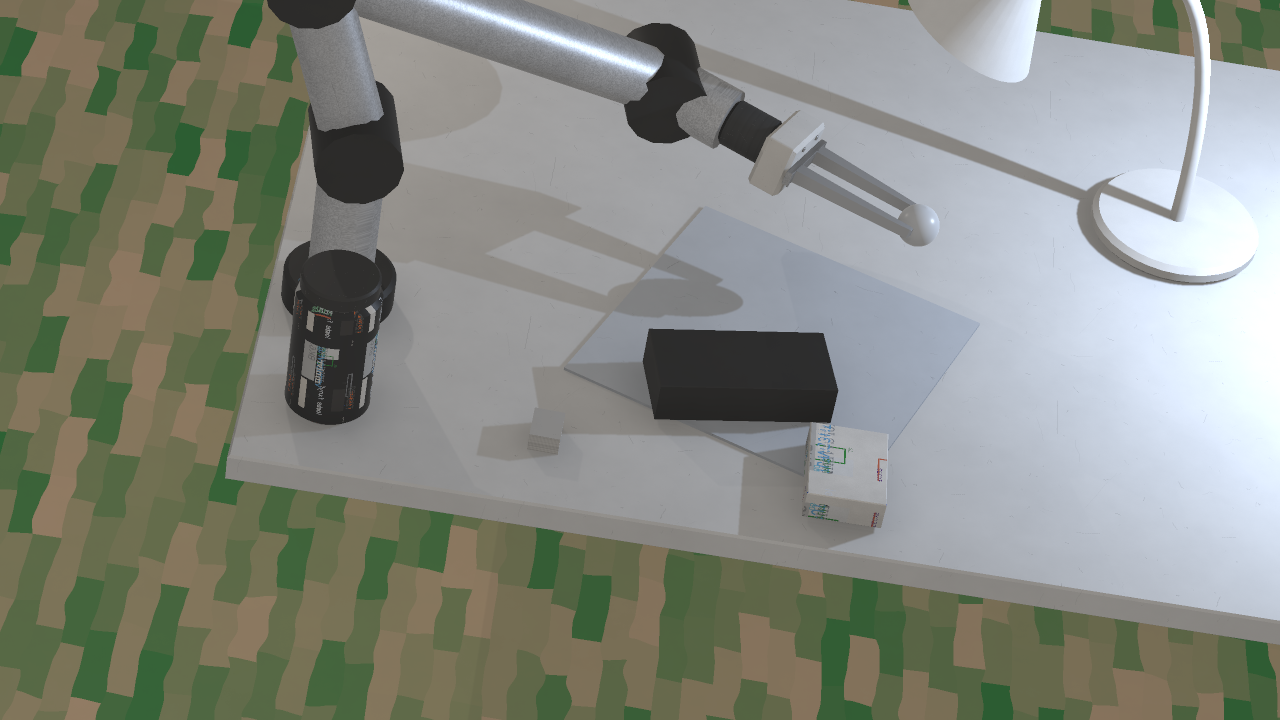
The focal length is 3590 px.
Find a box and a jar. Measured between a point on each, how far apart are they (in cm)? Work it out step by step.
Box: at (739, 376), depth ≈ 306.9 cm
Jar: at (334, 337), depth ≈ 293.9 cm
Offset in the image plane ≈ 33.6 cm
Depth offset = 306.9 - 293.9 = 13.0 cm
Distance = √(offset in the image plane² + depth offset²) = √(33.6² + 13.0²) = 36.0 cm
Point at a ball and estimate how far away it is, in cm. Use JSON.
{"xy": [920, 224], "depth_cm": 314.9}
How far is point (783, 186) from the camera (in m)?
3.171
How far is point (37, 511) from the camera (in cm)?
377.4
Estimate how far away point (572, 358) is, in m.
3.115
